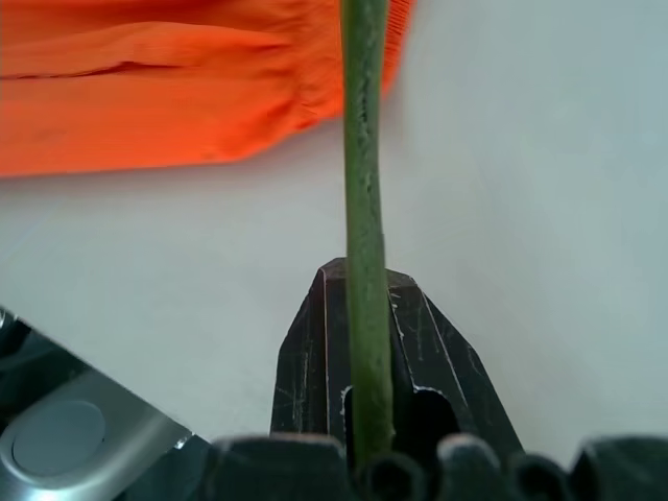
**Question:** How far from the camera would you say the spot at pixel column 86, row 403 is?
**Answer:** 30.2 centimetres

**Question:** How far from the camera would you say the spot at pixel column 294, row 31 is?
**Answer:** 16.5 centimetres

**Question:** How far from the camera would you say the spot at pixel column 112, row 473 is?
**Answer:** 29.5 centimetres

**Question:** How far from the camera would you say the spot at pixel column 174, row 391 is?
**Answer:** 16.4 centimetres

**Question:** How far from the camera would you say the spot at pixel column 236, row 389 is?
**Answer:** 16.1 centimetres

